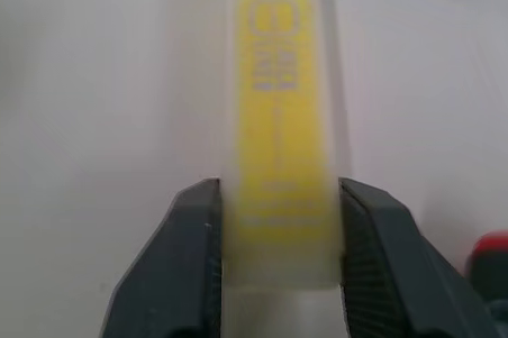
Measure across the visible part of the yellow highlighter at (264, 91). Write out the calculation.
Actual span ≈ 2.0 cm
Edge pixels: (228, 92), (327, 90)
Apparent span = sqrt((327 - 228)^2 + (92 - 90)^2) = 99 px
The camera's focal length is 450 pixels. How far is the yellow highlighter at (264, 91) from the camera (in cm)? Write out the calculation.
Depth = focal length * actual span / apparent span = 450 * 2.0 / 99 = 9.1 cm
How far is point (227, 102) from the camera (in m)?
0.093
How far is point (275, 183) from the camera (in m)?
0.085
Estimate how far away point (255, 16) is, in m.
0.100
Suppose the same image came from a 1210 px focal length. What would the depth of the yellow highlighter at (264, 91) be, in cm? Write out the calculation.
Depth = focal length * actual span / apparent span = 1210 * 2.0 / 99 = 24.4 cm
